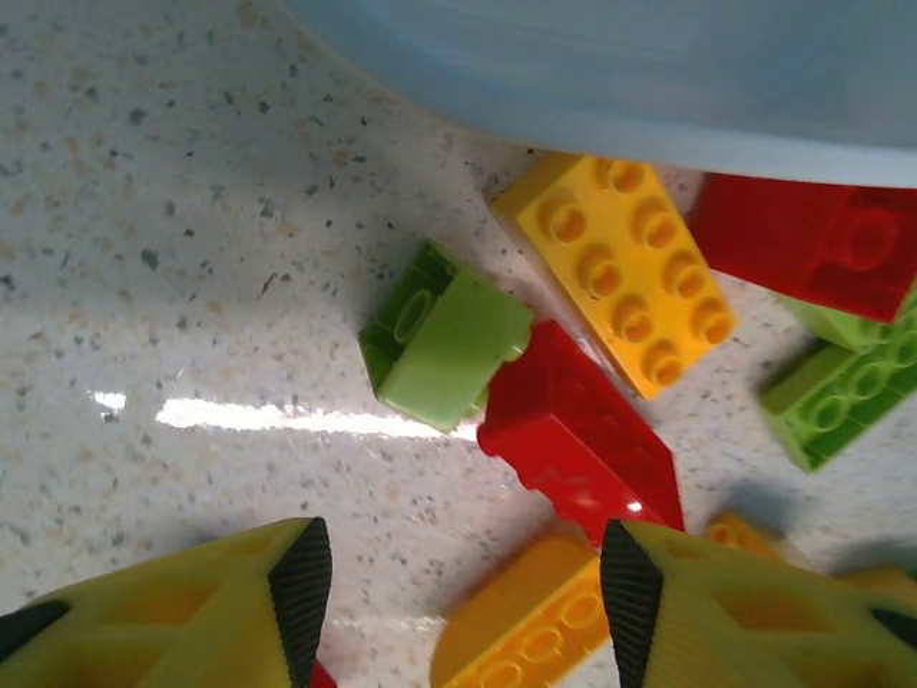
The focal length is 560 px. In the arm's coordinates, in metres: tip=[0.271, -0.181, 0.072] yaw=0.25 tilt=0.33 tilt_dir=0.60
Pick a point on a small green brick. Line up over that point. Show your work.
Small green brick: at (447, 328)
Where the gripper would land: (397, 396)
Error right in the image: about 0.005 m
Error up in the image: about 0.029 m
Image right, in the arm's axes = (cos(yaw), sin(yaw)) = (cos(0.25), sin(0.25)) = (0.969, 0.247)
Image up, in the arm's axes = (-sin(yaw), cos(yaw)) = (-0.247, 0.969)
Move = error right * image right + error up * image up = 0.005 * (0.969, 0.247) + 0.029 * (-0.247, 0.969) = (-0.002, 0.029) m
Goal = tip + move = (0.271, -0.181) + (-0.002, 0.029) = (0.269, -0.152) m
Length of the move = sqrt((-0.002)^2 + 0.029^2) = 0.029 m
Already lined up (within 0.02 m)? 0.029 >= 0.02, so no
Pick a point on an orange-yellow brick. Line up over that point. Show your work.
Orange-yellow brick: at (599, 218)
Where the gripper would land: (397, 396)
Error right in the image: about 0.043 m
Error up in the image: about 0.047 m
Image right, in the arm's axes = (cos(yaw), sin(yaw)) = (cos(0.25), sin(0.25)) = (0.969, 0.247)
Image up, in the arm's axes = (-sin(yaw), cos(yaw)) = (-0.247, 0.969)
Move = error right * image right + error up * image up = 0.043 * (0.969, 0.247) + 0.047 * (-0.247, 0.969) = (0.030, 0.056) m
Goal = tip + move = (0.271, -0.181) + (0.030, 0.056) = (0.301, -0.125) m
Length of the move = sqrt(0.030^2 + 0.056^2) = 0.064 m
Already lined up (within 0.02 m)? 0.064 >= 0.02, so no
